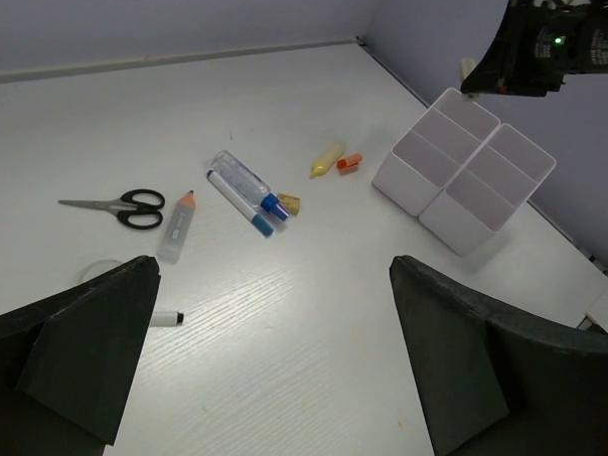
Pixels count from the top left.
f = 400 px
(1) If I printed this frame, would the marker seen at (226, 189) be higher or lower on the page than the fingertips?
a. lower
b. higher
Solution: b
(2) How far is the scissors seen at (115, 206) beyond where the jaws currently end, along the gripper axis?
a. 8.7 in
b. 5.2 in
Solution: a
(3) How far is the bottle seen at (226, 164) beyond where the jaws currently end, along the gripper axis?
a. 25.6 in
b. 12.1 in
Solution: b
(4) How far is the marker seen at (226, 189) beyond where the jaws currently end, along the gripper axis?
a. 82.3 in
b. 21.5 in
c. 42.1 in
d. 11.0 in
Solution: d
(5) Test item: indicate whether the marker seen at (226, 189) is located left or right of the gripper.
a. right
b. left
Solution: b
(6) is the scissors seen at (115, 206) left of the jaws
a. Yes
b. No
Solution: a
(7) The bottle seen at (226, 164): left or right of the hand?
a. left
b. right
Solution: a
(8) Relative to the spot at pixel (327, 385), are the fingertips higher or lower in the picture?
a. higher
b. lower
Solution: a
